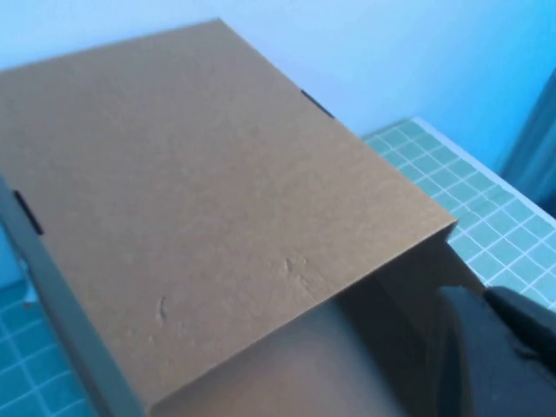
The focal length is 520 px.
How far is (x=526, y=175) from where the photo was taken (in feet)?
4.003

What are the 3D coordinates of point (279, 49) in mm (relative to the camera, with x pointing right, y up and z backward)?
(8, 195, -622)

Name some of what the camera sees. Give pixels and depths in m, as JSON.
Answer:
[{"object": "pale wall", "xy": [417, 53], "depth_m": 0.781}]

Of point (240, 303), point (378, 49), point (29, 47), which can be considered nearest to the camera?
point (240, 303)

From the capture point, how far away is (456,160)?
0.883 meters

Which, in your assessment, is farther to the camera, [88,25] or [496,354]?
[88,25]

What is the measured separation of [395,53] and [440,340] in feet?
2.315

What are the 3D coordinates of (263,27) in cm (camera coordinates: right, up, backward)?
(-1.0, 20.8, -58.4)

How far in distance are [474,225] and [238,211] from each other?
51.2 cm

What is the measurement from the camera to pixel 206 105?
481mm

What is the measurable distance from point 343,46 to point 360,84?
0.093m

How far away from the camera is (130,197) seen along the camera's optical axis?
394 mm

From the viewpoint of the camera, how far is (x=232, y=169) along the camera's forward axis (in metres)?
0.428

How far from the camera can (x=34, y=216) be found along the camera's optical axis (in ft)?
1.217

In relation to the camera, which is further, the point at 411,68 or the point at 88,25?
the point at 411,68

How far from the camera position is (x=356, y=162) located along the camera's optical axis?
453 mm

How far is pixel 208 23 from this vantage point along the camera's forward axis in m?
0.565

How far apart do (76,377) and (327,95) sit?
47.7cm
